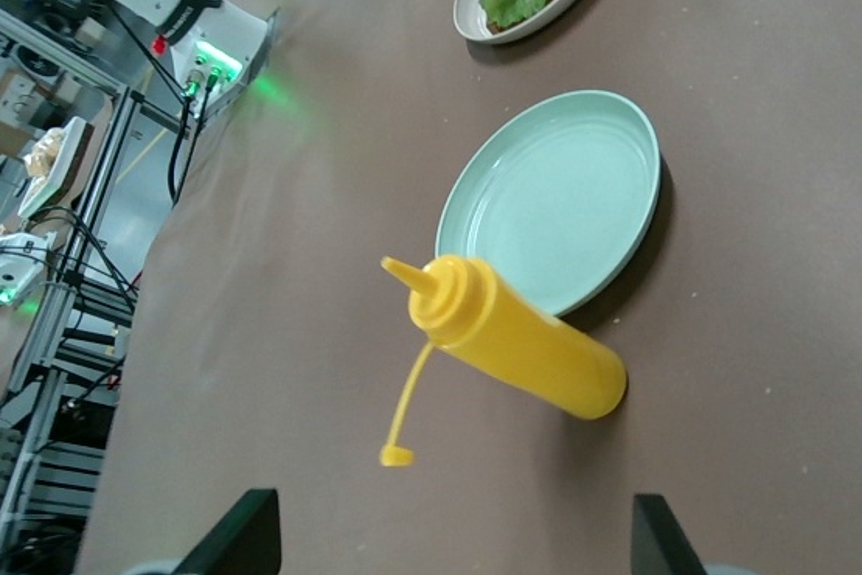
What left-right and up-down translation of the end effector aligns it with the mint-green plate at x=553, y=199, leaving depth alone? Answer in a sentence.
The offset is 2.1 inches right and 3.6 inches up.
Suppose you drive the end effector forward by 3 inches. Would you still come up short of the yellow squeeze bottle? Reply YES or NO.
YES
To aim the TCP right at the yellow squeeze bottle, is that up or down in the image? Answer in a sentence.
Go up to aim at the yellow squeeze bottle.
